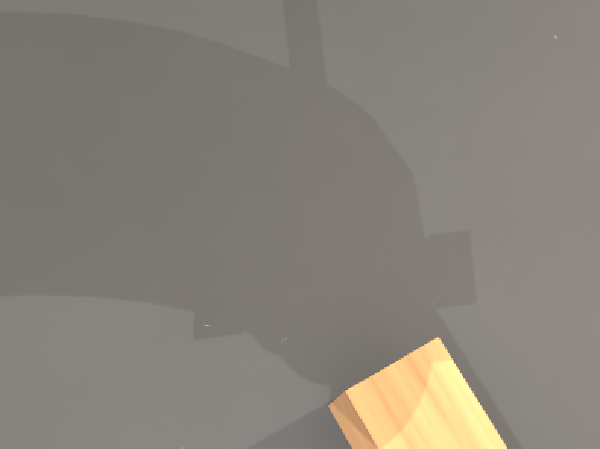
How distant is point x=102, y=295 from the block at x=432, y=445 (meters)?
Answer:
0.135
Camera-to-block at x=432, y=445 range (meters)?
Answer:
0.238
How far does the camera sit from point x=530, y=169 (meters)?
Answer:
0.325
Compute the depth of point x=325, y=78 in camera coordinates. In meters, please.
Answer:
0.329
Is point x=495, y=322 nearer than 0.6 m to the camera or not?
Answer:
Yes.
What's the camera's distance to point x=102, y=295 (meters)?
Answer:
0.278
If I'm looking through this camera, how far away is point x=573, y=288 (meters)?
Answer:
0.305
